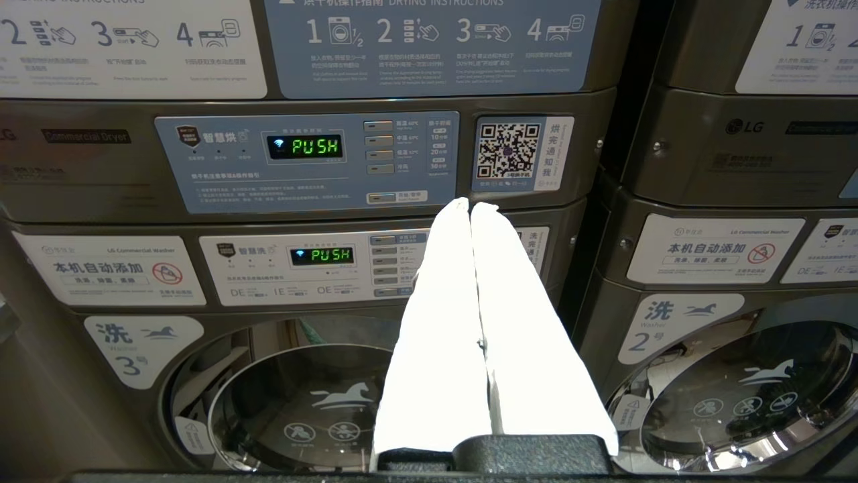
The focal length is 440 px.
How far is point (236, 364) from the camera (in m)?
0.627
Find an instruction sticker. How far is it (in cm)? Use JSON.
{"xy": [432, 46], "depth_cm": 38.2}
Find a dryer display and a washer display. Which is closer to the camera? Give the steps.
Dryer display: pixel (304, 145), depth: about 42.6 cm
Washer display: pixel (322, 255), depth: about 50.6 cm
Comparison: 42.6 < 50.6
Closer to the camera: dryer display
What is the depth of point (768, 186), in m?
0.499
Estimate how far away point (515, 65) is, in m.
0.402
